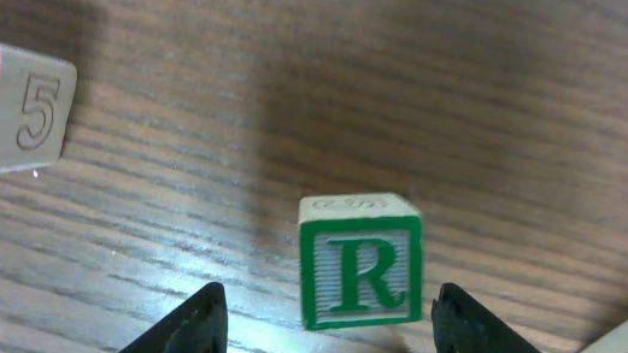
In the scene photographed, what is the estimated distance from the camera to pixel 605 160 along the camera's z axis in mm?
124

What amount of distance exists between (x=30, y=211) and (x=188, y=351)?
8.0 cm

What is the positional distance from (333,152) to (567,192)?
0.078 m

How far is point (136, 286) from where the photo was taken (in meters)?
0.124

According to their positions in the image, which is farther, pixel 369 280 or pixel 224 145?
pixel 224 145

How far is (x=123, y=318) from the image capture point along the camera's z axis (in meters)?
0.125

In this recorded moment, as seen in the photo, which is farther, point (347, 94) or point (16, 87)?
point (347, 94)

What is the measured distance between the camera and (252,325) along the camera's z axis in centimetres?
12.7

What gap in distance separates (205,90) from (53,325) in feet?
0.287

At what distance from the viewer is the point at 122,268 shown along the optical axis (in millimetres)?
123

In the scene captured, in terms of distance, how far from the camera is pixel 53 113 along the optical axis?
0.109 m

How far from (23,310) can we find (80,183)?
44 millimetres

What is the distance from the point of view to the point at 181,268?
0.124 meters

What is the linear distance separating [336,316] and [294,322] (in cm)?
3.6

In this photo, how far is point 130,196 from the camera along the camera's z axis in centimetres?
12.1

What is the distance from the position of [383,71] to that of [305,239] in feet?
0.192

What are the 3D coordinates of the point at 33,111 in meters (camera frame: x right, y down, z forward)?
(-0.071, -0.017, 0.101)

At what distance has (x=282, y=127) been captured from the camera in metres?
0.120

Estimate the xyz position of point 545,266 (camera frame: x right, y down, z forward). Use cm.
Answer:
(7.7, 3.0, 12.7)

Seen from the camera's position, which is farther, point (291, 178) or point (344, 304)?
point (291, 178)

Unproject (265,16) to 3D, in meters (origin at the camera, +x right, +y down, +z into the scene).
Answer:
(-0.014, -0.048, 0.116)
